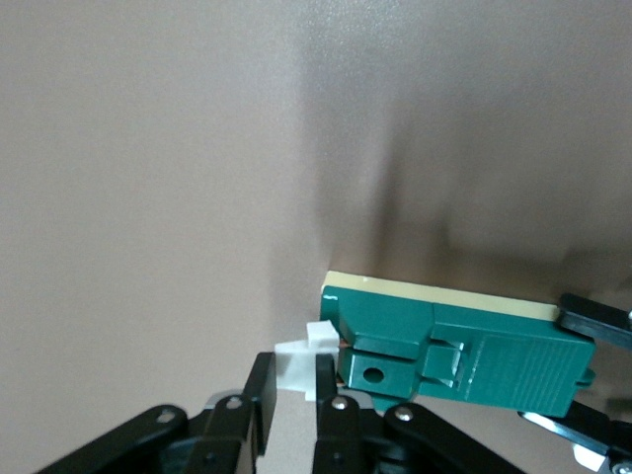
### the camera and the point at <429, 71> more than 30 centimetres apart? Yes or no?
no

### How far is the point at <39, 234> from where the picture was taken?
22.3 centimetres

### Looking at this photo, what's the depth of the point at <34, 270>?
23.4 centimetres

